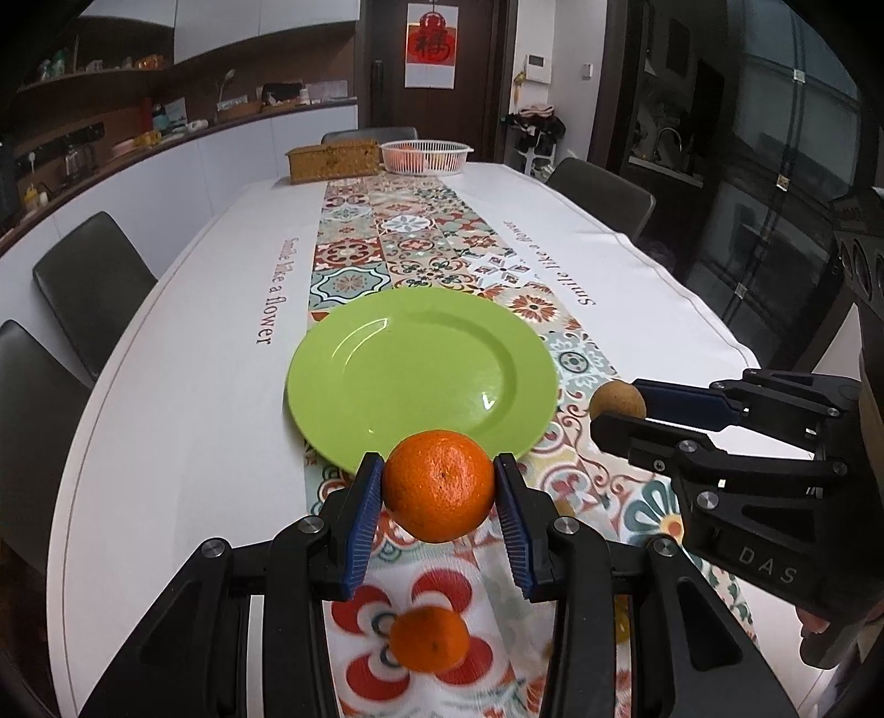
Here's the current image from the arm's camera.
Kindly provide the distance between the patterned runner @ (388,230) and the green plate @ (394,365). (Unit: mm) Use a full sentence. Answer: The patterned runner @ (388,230) and the green plate @ (394,365) sit about 320 millimeters from each other.
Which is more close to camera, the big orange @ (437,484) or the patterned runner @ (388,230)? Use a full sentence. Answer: Between the big orange @ (437,484) and the patterned runner @ (388,230), the one that comes first in depth is the big orange.
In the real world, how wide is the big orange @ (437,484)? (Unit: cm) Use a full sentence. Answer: To grasp the big orange @ (437,484), the gripper must open about 3.5 centimeters.
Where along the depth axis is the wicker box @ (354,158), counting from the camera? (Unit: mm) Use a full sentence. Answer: Measured from the camera, the wicker box @ (354,158) is 767 millimeters away.
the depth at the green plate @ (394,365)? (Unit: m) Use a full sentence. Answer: The z-distance from the camera to the green plate @ (394,365) is 0.292 meters.
